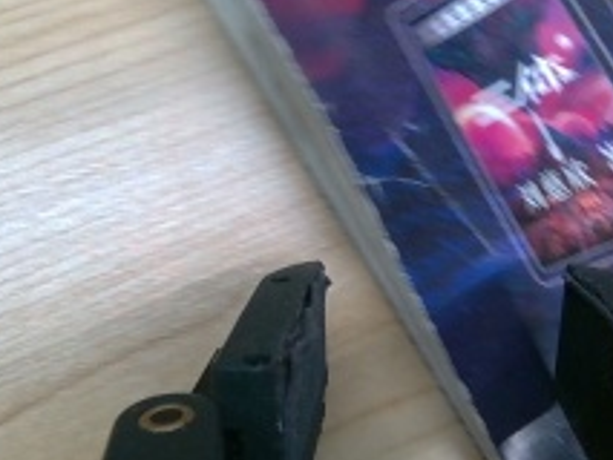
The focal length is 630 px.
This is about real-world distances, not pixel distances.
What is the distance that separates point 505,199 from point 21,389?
84mm

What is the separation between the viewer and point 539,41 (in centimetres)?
10.9

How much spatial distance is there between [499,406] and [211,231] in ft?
0.19

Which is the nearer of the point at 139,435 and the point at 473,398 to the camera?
the point at 139,435

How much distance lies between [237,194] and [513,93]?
0.05m

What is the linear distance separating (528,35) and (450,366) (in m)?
0.06

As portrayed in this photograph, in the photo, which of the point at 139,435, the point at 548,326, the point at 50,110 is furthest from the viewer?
the point at 50,110

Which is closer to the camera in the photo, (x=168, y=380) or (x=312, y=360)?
(x=312, y=360)

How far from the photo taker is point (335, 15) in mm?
116

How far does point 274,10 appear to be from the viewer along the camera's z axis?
0.396ft

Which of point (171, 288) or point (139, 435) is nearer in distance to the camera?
point (139, 435)

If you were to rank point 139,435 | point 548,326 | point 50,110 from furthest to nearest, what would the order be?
point 50,110
point 548,326
point 139,435

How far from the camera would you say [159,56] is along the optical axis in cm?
12.1

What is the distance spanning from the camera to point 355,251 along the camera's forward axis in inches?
4.53

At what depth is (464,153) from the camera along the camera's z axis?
0.10 meters

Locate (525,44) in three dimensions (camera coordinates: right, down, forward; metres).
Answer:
(0.039, -0.033, 0.108)

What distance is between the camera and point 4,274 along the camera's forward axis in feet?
0.36

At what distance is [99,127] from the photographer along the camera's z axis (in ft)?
0.38

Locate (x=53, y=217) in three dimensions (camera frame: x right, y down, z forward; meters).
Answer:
(-0.042, -0.002, 0.112)

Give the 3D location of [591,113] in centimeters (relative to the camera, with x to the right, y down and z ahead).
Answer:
(5.0, -2.1, 10.7)

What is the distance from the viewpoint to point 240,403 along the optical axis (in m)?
0.07

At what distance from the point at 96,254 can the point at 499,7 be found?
8.2 cm
